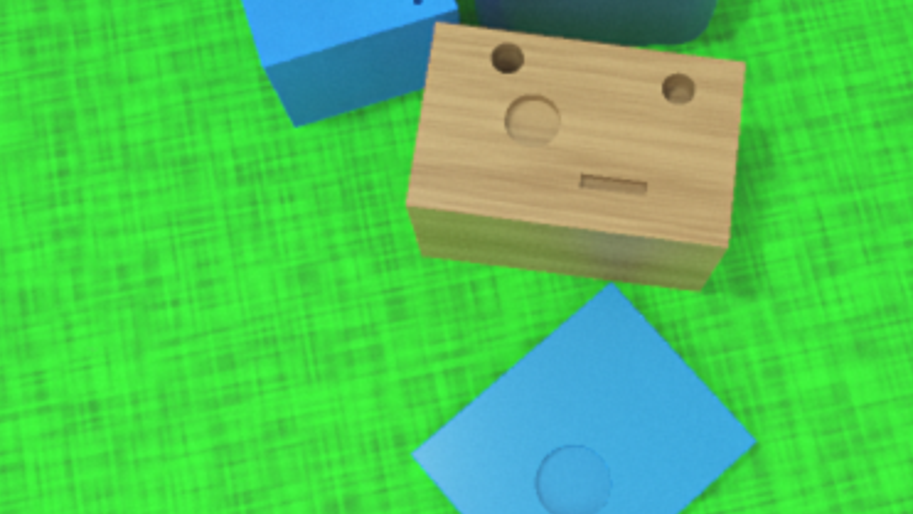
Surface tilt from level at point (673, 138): 0 deg
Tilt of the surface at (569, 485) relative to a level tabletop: 0 deg
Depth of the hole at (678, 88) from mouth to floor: 0.6 inches
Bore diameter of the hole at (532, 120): 0.9 inches
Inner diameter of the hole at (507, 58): 0.6 inches
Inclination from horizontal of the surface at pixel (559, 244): 90 deg
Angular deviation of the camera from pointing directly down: 15 deg
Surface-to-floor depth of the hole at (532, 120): 0.3 inches
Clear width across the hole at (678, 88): 0.6 inches
